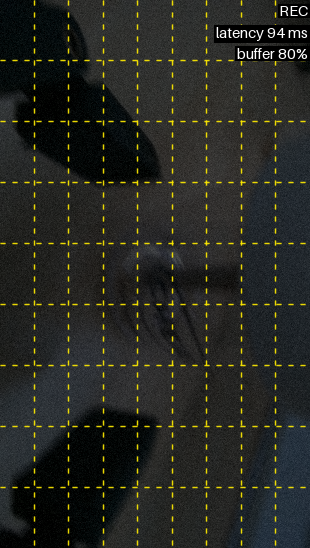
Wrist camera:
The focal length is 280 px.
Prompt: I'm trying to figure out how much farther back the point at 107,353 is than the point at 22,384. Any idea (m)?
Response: Something like 0.024 m.

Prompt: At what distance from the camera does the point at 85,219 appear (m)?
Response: The depth is 0.134 m.

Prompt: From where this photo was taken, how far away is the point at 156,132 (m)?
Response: Around 0.163 m.

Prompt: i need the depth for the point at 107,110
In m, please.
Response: Depth: 0.064 m.

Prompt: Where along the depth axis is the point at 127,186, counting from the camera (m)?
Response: 0.149 m or so.

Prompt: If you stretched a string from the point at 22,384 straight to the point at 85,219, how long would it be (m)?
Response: I'd say 0.077 m.

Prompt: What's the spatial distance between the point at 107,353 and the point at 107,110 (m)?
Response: roughly 0.108 m

